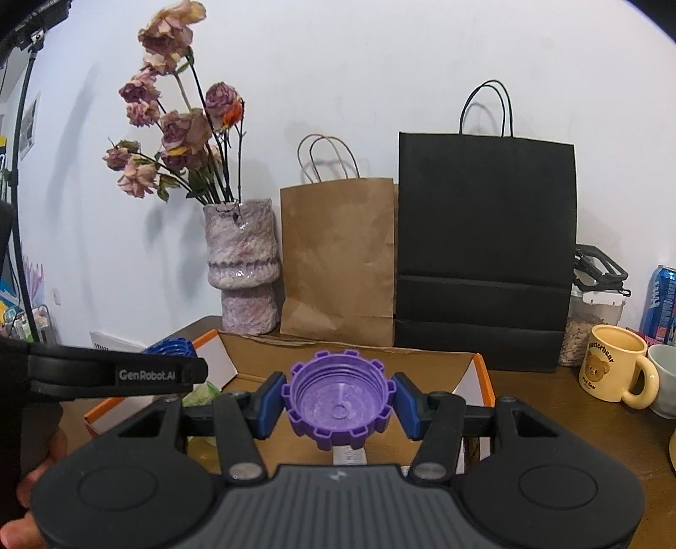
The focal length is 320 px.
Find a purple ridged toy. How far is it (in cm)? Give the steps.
Position in the image: (339, 397)
Endpoints: (284, 402), (392, 398)
Apparent span = sqrt((392 - 284)^2 + (402 - 398)^2) = 108 px
Real span ≈ 4.5 cm
Distance = focal length * real span / apparent span = 320 * 4.5 / 108 = 13.3 cm
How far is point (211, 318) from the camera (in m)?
0.650
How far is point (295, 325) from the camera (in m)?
0.546
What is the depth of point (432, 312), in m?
0.421
